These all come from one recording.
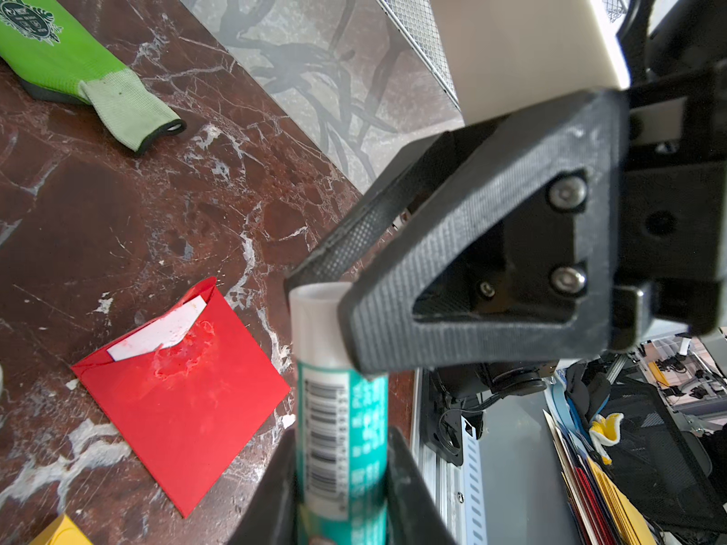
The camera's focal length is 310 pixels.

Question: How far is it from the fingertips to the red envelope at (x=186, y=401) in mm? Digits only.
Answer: 165

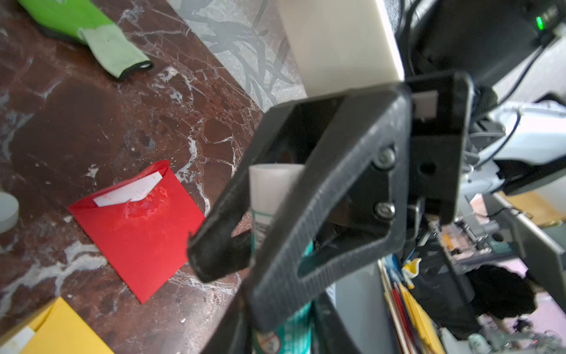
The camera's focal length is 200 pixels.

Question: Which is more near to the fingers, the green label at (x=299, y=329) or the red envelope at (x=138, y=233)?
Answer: green label

